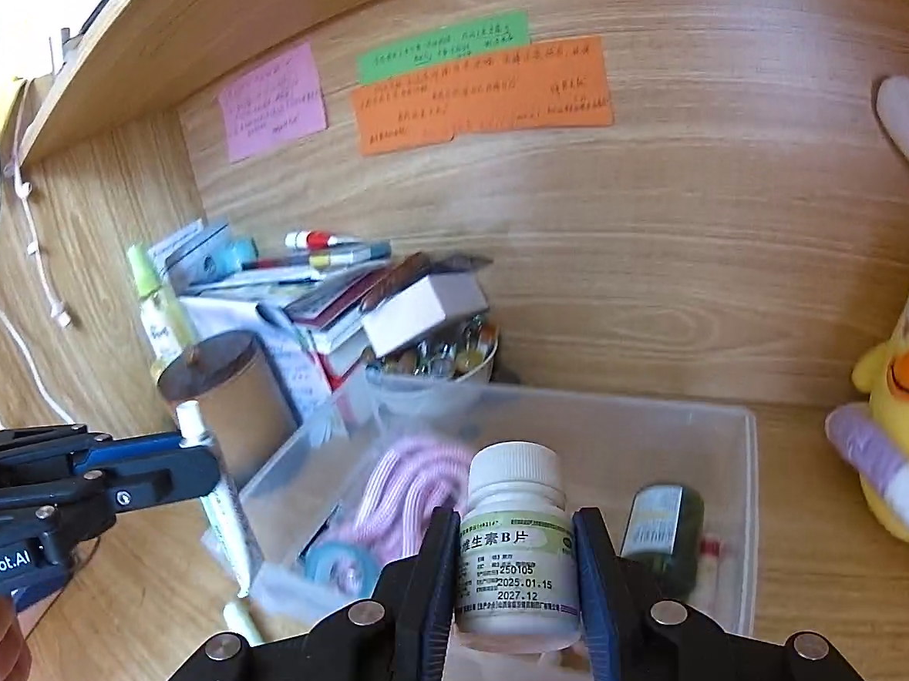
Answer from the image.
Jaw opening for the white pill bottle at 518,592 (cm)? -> The white pill bottle at 518,592: about 2.6 cm.
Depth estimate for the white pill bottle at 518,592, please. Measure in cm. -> About 9.4 cm.
